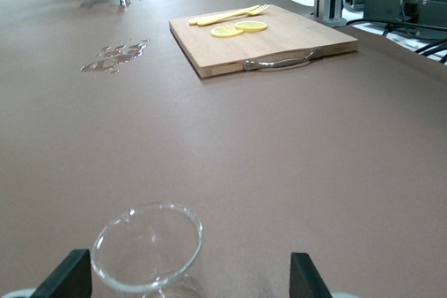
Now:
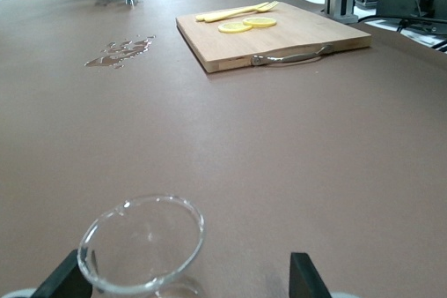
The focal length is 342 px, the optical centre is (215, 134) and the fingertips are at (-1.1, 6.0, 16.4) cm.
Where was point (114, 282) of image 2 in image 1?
[122, 282]
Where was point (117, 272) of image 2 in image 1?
[124, 273]
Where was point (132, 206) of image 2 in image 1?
[137, 214]
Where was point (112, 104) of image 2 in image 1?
[109, 110]
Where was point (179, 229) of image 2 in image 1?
[179, 233]
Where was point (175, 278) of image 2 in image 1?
[177, 277]
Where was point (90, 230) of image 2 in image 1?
[100, 236]
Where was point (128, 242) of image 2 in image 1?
[133, 245]
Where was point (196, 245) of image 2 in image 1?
[196, 248]
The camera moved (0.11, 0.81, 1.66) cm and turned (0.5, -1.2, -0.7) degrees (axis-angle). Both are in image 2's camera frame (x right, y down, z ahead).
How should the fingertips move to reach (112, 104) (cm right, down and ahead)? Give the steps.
In image 1: (109, 110)
Lens distortion: small
With the camera's turn undone = (109, 110) rotated by (-0.5, 1.2, 0.7) degrees = (117, 112)
Parallax in y = 112 - 104 = 8 px, too small to triangulate
Estimated depth ~ 39.1 cm
Right of the camera = (x - centre x) * depth / focal length = (112 - 215) * 39.1 / 342 = -11.8 cm
Down from the camera = (y - centre y) * depth / focal length = (104 - 134) * 39.1 / 342 = -3.4 cm
Offset = (right, down, depth) - fingertips = (-11.8, -3.4, 39.1) - (-1.1, 6.0, 16.4) = (-10.7, -9.4, 22.7) cm
Between the fingers? no
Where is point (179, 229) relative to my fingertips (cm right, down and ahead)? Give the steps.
In image 1: (179, 233)
Lens distortion: small
With the camera's turn undone = (179, 233) rotated by (-0.5, 1.2, 0.7) degrees = (185, 236)
Parallax in y = 236 - 229 = 7 px, too small to triangulate
Estimated depth ~ 19.8 cm
Right of the camera = (x - centre x) * depth / focal length = (179 - 215) * 19.8 / 342 = -2.1 cm
Down from the camera = (y - centre y) * depth / focal length = (229 - 134) * 19.8 / 342 = 5.5 cm
Offset = (right, down, depth) - fingertips = (-2.1, 5.5, 19.8) - (-1.1, 6.0, 16.4) = (-1.0, -0.5, 3.4) cm
Between the fingers? no
